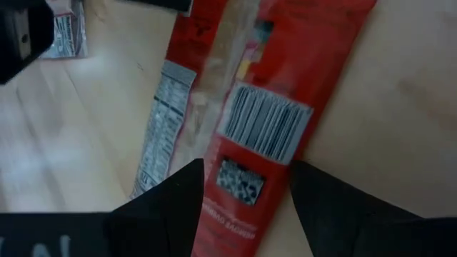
### If the photo were rotated a quarter turn clockwise, would the red bag at 298,46 end up nearer the top or bottom?
Bottom.

### Suppose two grippers wait at opposite side edges of the image. Which one, right or left, has the longer reach to the red bag at 298,46?
Left.

